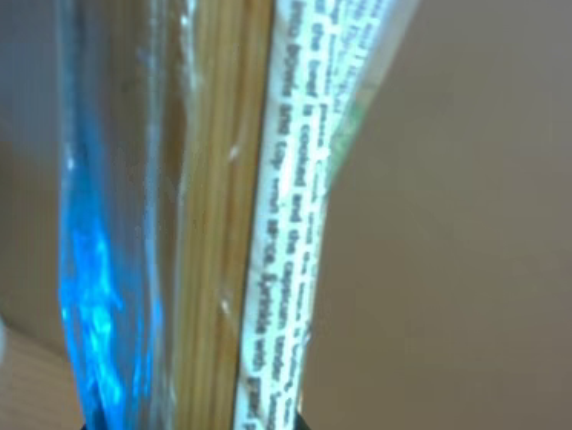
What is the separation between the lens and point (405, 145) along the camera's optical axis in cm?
24.8

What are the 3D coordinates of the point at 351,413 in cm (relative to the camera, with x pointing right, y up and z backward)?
(5.7, -17.7, -45.4)

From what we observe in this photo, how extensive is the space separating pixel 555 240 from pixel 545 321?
0.087m

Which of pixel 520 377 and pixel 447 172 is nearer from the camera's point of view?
pixel 447 172

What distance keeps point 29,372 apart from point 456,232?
0.280m

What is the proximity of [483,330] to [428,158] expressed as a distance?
0.170m

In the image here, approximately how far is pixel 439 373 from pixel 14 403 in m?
0.312

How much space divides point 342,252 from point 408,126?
0.293ft

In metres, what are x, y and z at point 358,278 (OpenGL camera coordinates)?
(0.043, -0.039, -0.319)

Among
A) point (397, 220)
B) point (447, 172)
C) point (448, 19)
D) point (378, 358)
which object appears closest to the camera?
point (448, 19)

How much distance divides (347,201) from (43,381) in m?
0.234

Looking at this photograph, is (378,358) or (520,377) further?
(520,377)

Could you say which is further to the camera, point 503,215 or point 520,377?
point 520,377

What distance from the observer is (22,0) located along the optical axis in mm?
181

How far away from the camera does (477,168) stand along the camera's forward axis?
0.262 metres

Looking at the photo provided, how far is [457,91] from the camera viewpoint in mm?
229

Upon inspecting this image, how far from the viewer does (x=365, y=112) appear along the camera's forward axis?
23.3 cm

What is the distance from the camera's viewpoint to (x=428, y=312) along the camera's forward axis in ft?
1.144

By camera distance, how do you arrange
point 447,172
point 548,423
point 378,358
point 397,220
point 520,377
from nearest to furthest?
1. point 447,172
2. point 397,220
3. point 378,358
4. point 520,377
5. point 548,423

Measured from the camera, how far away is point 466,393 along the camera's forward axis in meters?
0.434

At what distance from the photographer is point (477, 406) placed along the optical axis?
45.1cm

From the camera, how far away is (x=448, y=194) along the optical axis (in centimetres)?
27.3

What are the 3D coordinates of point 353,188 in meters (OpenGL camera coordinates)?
(0.033, 0.014, -0.265)
